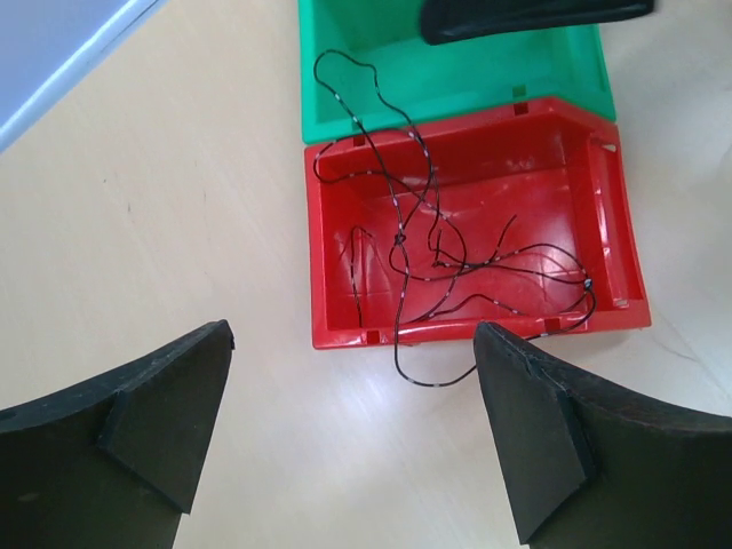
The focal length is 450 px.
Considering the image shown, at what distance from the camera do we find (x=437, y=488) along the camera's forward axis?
28.8 centimetres

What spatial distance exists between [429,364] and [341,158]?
0.476ft

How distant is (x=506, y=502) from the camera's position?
27.6 cm

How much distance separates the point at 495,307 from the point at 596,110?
0.129m

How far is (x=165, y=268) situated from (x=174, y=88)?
16.5 cm

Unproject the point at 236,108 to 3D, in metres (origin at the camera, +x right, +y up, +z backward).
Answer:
(-0.113, 0.146, -0.377)

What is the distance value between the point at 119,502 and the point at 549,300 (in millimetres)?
258

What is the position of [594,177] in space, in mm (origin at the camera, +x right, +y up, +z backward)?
(126, 58, -248)

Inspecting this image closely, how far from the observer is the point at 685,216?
27.0cm

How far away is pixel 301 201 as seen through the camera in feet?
1.136

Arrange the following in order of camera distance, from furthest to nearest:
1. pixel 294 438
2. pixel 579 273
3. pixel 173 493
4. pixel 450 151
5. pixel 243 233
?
pixel 243 233
pixel 294 438
pixel 579 273
pixel 450 151
pixel 173 493

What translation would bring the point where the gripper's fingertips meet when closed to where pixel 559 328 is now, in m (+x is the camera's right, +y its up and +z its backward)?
(0.096, -0.007, -0.062)

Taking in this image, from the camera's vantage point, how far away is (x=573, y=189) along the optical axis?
0.280 meters

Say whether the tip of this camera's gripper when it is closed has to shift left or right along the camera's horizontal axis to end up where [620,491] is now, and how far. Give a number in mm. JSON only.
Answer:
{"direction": "right", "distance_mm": 43}

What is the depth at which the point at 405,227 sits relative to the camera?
31.7 cm

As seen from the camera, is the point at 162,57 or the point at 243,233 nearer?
the point at 243,233

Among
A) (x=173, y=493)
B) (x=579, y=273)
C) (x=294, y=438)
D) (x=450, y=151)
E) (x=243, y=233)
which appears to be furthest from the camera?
(x=243, y=233)

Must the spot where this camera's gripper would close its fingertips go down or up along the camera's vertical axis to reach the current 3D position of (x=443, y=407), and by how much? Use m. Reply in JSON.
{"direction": "down", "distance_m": 0.067}

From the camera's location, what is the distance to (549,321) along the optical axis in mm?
213

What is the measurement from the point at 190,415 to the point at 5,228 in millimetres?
459

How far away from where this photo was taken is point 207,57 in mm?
395

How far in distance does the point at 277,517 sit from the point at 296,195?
238 mm

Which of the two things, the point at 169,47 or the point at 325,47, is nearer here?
the point at 325,47

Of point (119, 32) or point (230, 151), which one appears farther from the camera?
point (119, 32)

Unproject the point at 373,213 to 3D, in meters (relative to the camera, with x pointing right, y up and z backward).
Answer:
(0.003, 0.049, -0.324)

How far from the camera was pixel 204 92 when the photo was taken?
0.390 metres

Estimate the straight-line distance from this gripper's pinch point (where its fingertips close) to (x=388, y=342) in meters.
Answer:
0.086
